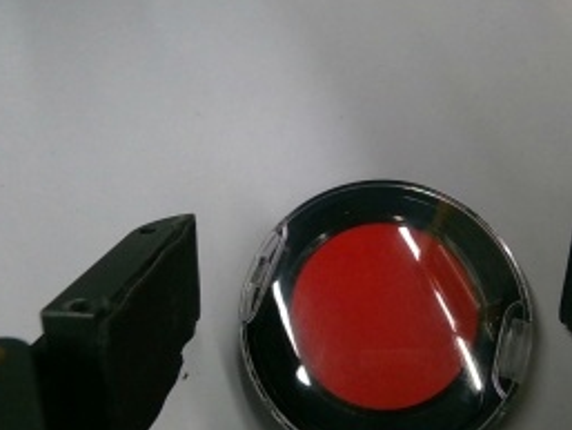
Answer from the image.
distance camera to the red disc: 4 inches
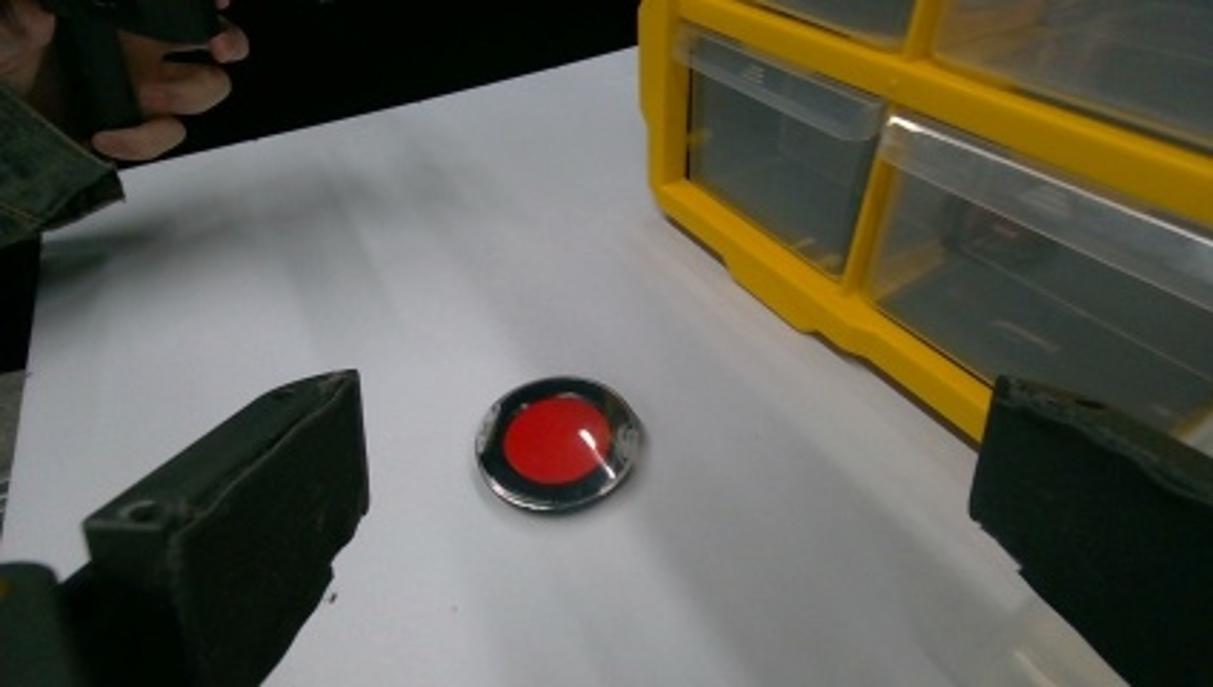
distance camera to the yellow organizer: 8 inches
